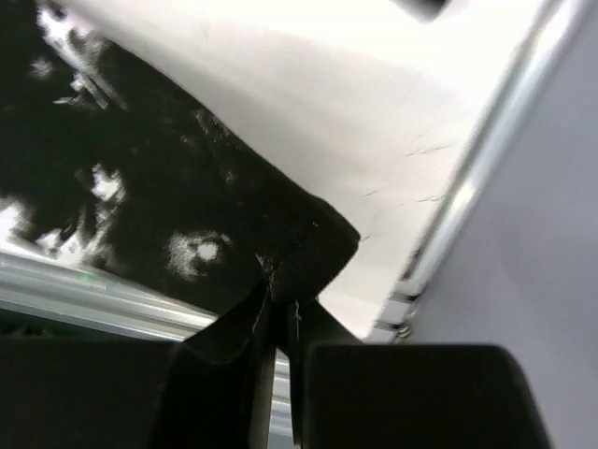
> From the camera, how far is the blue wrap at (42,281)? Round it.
This image doesn't seem to have a blue wrap in it.
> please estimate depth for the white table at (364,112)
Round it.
Roughly 8 inches.
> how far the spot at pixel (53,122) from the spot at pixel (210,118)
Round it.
Roughly 3 inches in a straight line.
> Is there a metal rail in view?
yes
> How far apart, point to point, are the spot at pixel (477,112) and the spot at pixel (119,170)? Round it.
About 8 inches, straight-line.
